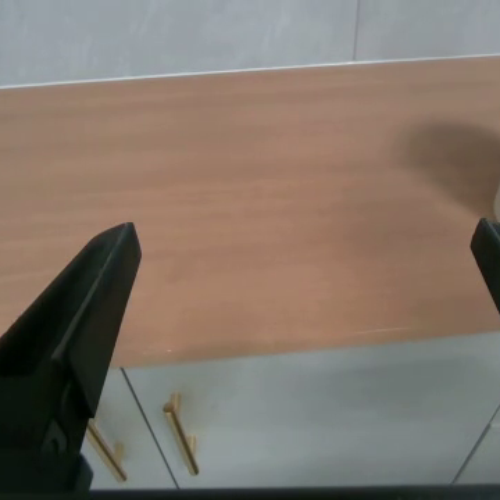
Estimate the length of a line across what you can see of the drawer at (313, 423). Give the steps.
True span ≈ 40.3 cm
Endpoints: (157, 439), (497, 405)
Span in the image = √((497 - 157)² + (439 - 405)²) = 342 px
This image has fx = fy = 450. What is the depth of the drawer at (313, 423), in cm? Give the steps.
Distance from the camera = focal length · true span / span in the image = 450 · 40.3 / 342 = 53.0 cm
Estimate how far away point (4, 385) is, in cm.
7.4
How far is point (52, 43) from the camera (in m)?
0.742
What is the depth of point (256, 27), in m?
0.767
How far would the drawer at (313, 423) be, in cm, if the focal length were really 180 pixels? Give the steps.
Distance from the camera = focal length · true span / span in the image = 180 · 40.3 / 342 = 21.2 cm
